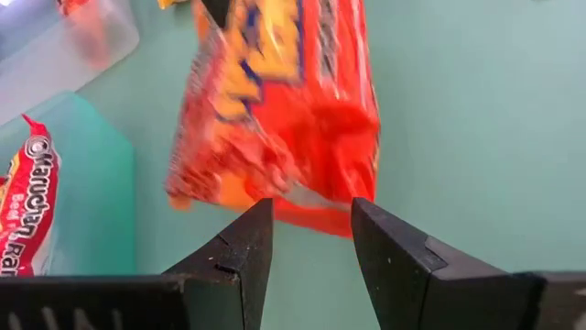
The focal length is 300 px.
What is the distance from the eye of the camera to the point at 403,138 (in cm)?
19.4

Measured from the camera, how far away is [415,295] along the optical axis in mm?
66

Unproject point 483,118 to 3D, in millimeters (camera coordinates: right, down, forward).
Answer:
(116, -29, 181)

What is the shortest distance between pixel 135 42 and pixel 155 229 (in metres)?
0.25

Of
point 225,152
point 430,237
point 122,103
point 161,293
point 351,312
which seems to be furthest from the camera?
point 122,103

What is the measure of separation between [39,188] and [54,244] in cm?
3.3

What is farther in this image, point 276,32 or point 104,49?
point 104,49

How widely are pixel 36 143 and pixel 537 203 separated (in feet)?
0.94

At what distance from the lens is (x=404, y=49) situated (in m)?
0.23

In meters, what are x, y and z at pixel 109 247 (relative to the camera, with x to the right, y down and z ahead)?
(-0.126, 0.056, 0.203)

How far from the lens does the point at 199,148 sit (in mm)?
126

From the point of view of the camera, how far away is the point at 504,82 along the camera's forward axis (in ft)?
0.61

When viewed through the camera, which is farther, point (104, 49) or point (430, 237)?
point (104, 49)

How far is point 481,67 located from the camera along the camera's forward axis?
0.647 feet

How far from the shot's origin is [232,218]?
213mm

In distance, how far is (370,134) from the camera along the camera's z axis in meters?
0.13

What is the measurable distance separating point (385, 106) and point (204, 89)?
130 millimetres

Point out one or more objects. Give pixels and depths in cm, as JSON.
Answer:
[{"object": "packet", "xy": [278, 109], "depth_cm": 12.6}]
